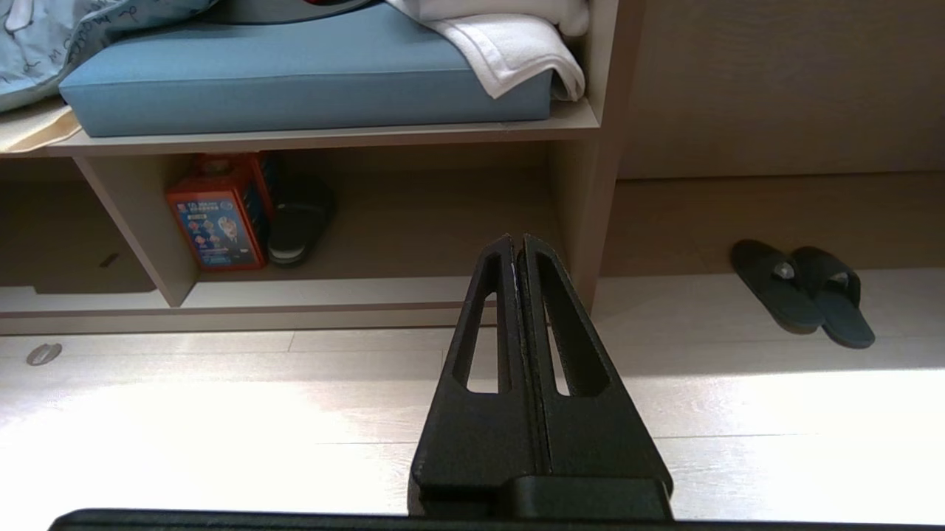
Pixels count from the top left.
Question: What's the actual width across the red box near (215, 201)?
Answer: about 6.3 inches

